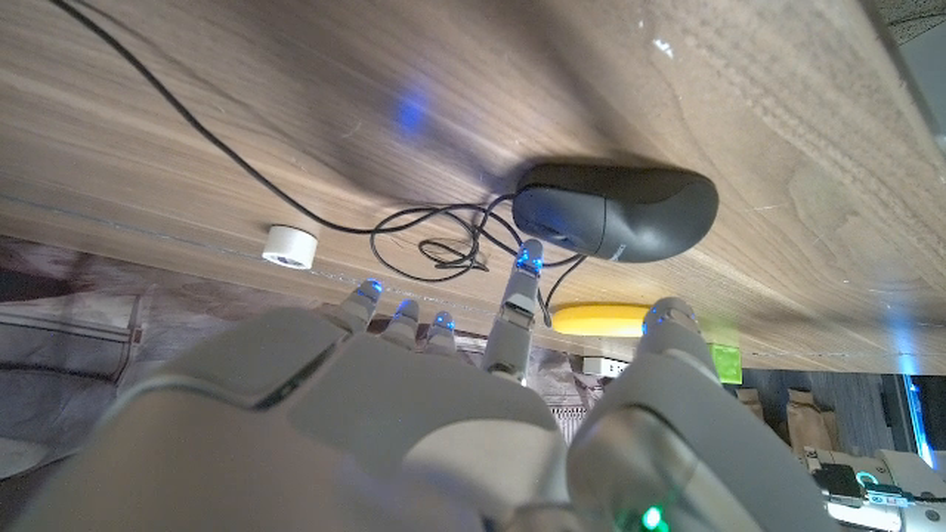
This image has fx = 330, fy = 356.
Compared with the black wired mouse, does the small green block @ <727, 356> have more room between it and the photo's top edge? yes
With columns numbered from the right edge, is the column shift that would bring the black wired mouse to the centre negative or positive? positive
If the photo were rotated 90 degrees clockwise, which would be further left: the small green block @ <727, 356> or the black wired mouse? the small green block
